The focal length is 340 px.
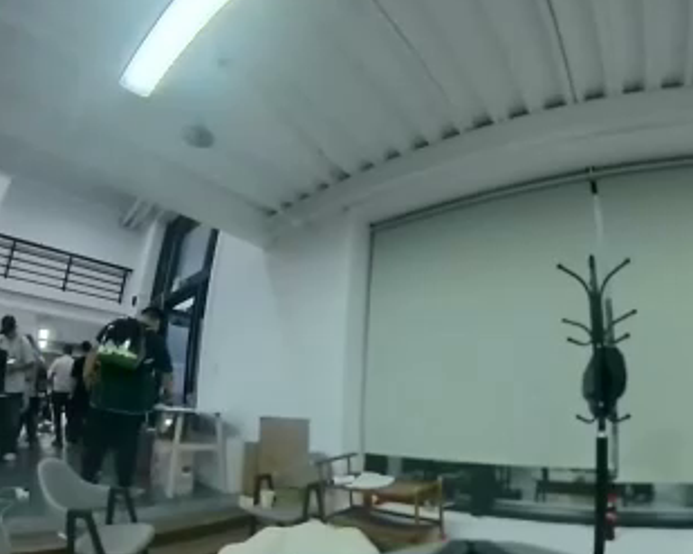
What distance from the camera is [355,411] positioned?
2.361 metres

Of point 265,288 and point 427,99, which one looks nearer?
point 427,99

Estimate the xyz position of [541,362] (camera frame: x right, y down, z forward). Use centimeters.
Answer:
(107.8, 44.6, 163.9)

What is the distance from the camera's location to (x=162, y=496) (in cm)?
257.2

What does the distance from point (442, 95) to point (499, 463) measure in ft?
7.383

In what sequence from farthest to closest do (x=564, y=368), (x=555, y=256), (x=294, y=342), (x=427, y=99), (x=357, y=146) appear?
1. (x=294, y=342)
2. (x=357, y=146)
3. (x=427, y=99)
4. (x=555, y=256)
5. (x=564, y=368)

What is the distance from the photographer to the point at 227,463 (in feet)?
9.268

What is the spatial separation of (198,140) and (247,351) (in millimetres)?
1980

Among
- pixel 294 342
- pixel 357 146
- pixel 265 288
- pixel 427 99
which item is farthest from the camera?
pixel 265 288

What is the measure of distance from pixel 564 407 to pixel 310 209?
2531 mm

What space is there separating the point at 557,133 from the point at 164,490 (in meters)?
4.070

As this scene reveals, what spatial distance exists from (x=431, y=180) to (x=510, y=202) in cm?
56.9

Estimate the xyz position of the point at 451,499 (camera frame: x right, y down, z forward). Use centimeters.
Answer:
(63.7, 147.9, 186.9)

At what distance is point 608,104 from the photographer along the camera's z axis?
1.583 meters

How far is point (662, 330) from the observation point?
4.038 ft

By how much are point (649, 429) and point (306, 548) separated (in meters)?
1.896

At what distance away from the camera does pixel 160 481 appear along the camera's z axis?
2.895 metres

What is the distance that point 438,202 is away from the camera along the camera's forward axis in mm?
2549

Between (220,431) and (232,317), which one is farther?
(232,317)

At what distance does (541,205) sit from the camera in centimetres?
196.7

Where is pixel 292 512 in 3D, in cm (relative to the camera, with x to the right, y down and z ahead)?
(-41.5, 137.6, 179.9)

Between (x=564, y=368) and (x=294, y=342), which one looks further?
(x=294, y=342)

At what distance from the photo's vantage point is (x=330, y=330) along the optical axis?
102.40 inches
